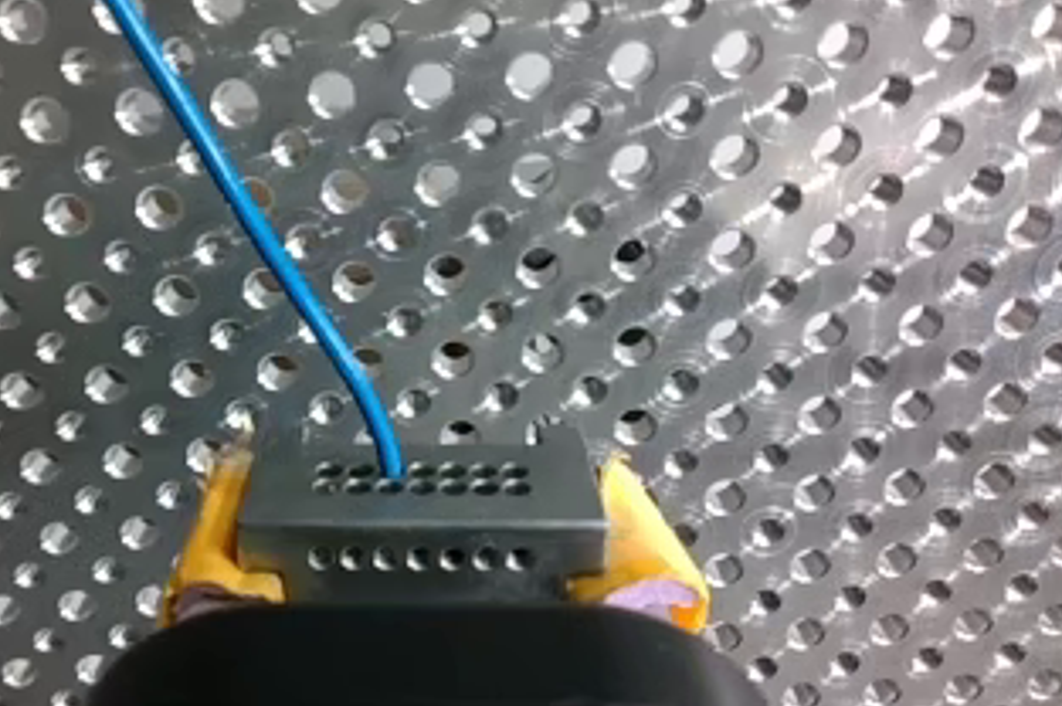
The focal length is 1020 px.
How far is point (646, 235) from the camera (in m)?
0.216
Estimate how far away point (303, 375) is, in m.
0.233
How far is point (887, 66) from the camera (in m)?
0.201
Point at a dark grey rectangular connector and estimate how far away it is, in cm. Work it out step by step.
Pixel: (476, 531)
Opposite edges: (238, 524), (601, 512)
Apparent span = sqrt((601 - 238)**2 + (524 - 512)**2) = 363 px
True span ~ 4.4 cm
Depth = focal length * true span / apparent span = 1020 * 4.4 / 363 = 12.4 cm
